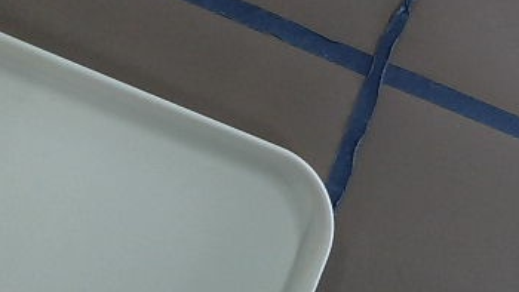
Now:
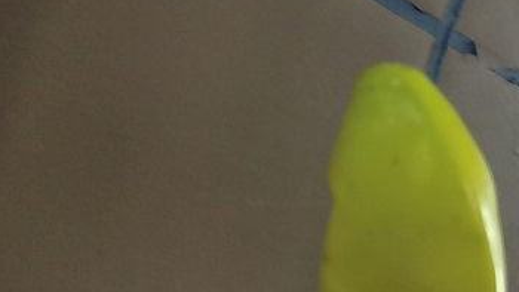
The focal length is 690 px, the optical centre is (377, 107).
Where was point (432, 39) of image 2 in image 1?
out of view
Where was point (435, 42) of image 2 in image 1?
out of view
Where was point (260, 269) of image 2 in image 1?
out of view
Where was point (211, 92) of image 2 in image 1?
out of view
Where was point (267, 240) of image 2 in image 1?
out of view
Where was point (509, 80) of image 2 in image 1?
out of view
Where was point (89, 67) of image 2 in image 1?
out of view
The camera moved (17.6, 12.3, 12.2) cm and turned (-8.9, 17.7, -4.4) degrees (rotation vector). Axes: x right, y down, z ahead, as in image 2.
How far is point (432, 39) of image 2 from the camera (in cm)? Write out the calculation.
Same point in image 1: out of view, so can't triangulate
Estimated depth ≈ 38.1 cm
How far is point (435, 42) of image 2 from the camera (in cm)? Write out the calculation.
Same point in image 1: out of view, so can't triangulate
Estimated depth ≈ 38.2 cm
